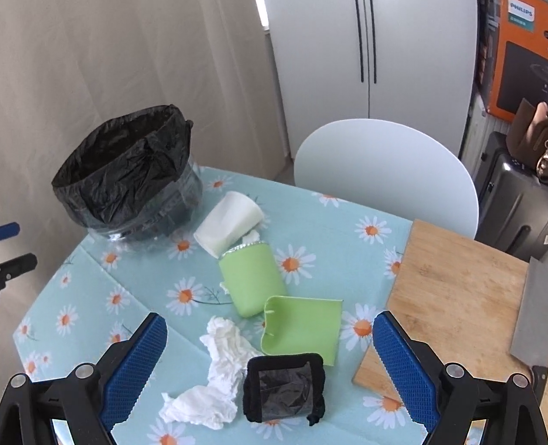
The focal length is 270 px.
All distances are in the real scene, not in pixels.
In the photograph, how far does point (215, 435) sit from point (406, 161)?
51.8 cm

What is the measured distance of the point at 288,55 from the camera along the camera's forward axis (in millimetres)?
1198

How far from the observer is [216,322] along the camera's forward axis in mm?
298

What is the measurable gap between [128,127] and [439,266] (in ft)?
1.917

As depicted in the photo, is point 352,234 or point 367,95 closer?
point 352,234

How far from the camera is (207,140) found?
1.036 metres

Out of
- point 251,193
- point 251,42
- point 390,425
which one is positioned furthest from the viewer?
point 251,42

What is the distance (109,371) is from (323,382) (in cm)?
20.9

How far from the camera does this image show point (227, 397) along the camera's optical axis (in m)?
0.240

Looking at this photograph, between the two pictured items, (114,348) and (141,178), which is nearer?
(114,348)

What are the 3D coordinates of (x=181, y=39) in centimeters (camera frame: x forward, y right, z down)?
(74.0, -31.3, -65.0)

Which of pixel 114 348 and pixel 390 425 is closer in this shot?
pixel 114 348

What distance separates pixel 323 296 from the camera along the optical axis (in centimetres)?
32.8

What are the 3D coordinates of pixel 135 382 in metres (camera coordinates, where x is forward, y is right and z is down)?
(0.073, -0.049, 0.056)

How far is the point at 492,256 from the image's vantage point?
293 millimetres

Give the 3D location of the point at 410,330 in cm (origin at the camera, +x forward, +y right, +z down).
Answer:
(25.9, 15.6, 12.0)

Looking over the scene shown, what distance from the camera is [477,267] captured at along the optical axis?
0.948 feet

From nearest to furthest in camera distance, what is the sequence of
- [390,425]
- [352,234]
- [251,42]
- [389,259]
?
1. [390,425]
2. [389,259]
3. [352,234]
4. [251,42]

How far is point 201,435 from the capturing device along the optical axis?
0.225 metres

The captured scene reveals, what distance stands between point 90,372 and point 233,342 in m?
0.238

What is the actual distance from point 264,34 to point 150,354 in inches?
57.20

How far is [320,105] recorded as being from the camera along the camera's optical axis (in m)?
1.341

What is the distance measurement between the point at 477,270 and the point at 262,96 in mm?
1267
